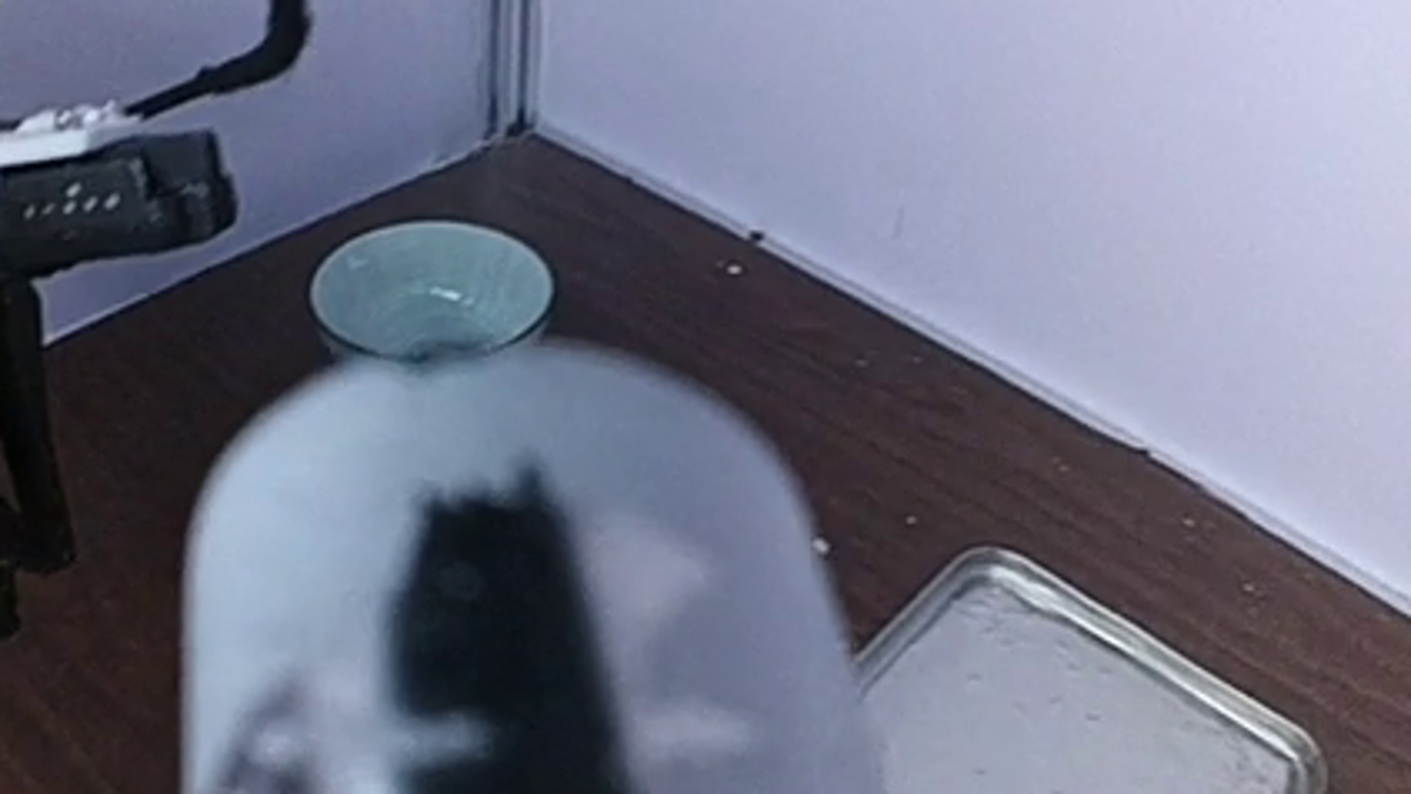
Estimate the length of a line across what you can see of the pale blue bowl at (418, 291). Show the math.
Real size ~ 11.1 cm
Edges: (311, 291), (552, 291)
Apparent size = 552 - 311 = 241 px
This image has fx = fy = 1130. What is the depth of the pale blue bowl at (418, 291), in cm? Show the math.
Depth = focal length * real size / apparent size = 1130 * 11.1 / 241 = 52.0 cm
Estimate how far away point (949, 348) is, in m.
0.629
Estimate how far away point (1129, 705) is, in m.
0.422
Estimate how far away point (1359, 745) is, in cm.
41.3
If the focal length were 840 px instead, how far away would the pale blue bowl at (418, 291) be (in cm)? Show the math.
Depth = focal length * real size / apparent size = 840 * 11.1 / 241 = 38.7 cm
